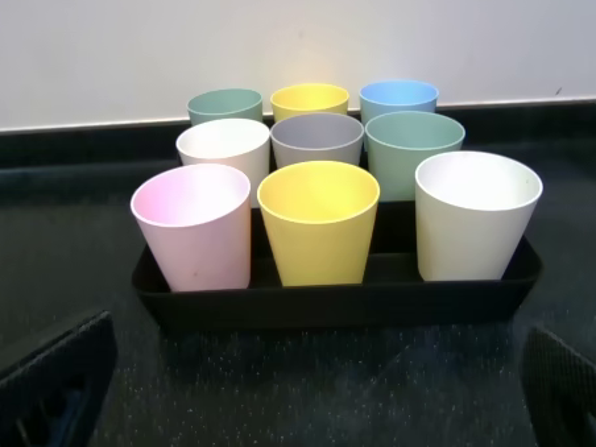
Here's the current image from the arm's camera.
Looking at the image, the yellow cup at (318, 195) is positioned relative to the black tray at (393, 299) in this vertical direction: up.
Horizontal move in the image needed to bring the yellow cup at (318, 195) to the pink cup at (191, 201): left.
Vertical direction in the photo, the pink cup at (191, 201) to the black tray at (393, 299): down.
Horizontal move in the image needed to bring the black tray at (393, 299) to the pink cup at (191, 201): left.
